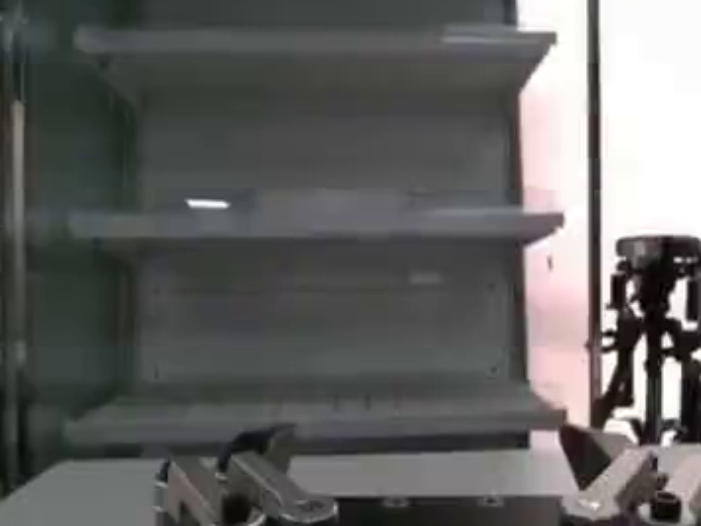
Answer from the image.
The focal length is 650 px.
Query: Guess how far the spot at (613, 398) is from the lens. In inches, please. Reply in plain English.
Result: The estimated depth of the spot at (613, 398) from the camera is 56 in.
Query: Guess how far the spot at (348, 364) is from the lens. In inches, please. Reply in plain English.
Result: The estimated depth of the spot at (348, 364) from the camera is 59 in.
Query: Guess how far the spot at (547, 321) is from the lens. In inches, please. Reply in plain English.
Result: The estimated depth of the spot at (547, 321) from the camera is 62 in.
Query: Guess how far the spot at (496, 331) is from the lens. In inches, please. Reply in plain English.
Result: The estimated depth of the spot at (496, 331) from the camera is 60 in.
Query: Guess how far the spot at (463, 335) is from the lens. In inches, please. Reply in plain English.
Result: The estimated depth of the spot at (463, 335) from the camera is 59 in.
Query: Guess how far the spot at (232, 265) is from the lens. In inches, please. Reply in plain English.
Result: The estimated depth of the spot at (232, 265) from the camera is 59 in.
